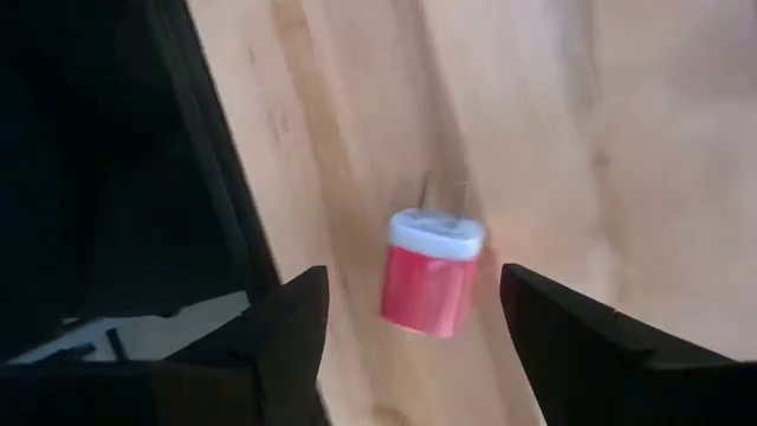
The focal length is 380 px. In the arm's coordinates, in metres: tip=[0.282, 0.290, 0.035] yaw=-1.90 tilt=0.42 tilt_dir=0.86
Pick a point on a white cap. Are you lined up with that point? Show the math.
White cap: at (435, 234)
Going straight down, the gripper lands at: (432, 267)
Offset right in the image ≈ 0.001 m
Offset up in the image ≈ 0.010 m
Image right, in the arm's axes = (cos(yaw), sin(yaw)) = (cos(-1.90), sin(-1.90)) = (-0.323, -0.946)
Image up, in the arm's axes = (-sin(yaw), cos(yaw)) = (0.946, -0.323)
Move = offset right × image right + offset up × image up = 0.001 × (-0.323, -0.946) + 0.010 × (0.946, -0.323) = (0.009, -0.004) m
Target = tip + move = (0.282, 0.290) + (0.009, -0.004) = (0.291, 0.286) m
Distance to move = √(0.009² + (-0.004)²) = 0.010 m
Lined up (within 0.02 m)? 0.010 < 0.02, so yes
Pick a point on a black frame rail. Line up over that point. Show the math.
Black frame rail: at (202, 154)
Going straight down, the gripper lands at: (432, 267)
Offset right in the image ≈ -0.114 m
Offset up in the image ≈ 0.031 m
Image right, in the arm's axes = (cos(yaw), sin(yaw)) = (cos(-1.90), sin(-1.90)) = (-0.323, -0.946)
Image up, in the arm's axes = (-sin(yaw), cos(yaw)) = (0.946, -0.323)
Move = offset right × image right + offset up × image up = -0.114 × (-0.323, -0.946) + 0.031 × (0.946, -0.323) = (0.066, 0.098) m
Target = tip + move = (0.282, 0.290) + (0.066, 0.098) = (0.348, 0.388) m
Distance to move = √(0.066² + 0.098²) = 0.118 m
Lined up to begin with (within 0.02 m)? 0.118 ≥ 0.02, so no
